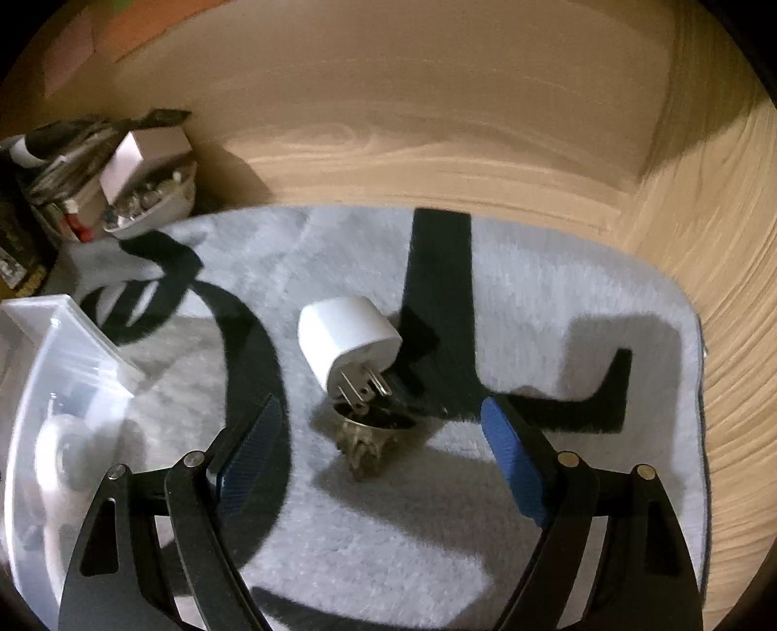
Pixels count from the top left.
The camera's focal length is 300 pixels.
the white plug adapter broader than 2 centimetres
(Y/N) Y
